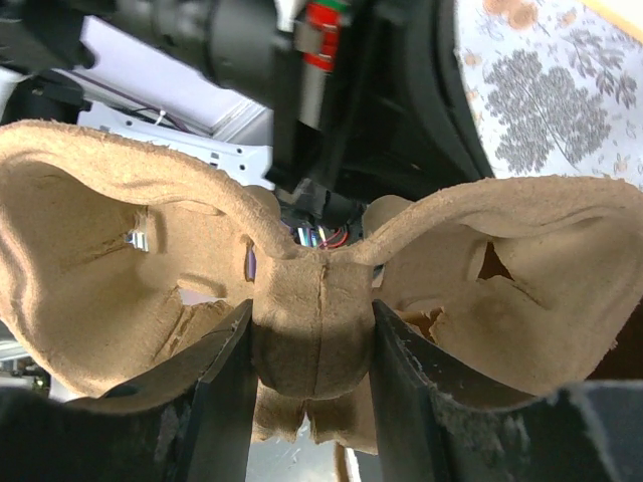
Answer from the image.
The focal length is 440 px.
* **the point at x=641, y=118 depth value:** 39.7 centimeters
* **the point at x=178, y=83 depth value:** 71.1 centimeters
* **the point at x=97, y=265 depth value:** 15.7 centimeters
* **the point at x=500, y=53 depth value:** 49.6 centimeters
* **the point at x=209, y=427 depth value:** 6.9 centimeters
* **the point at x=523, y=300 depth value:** 15.3 centimeters
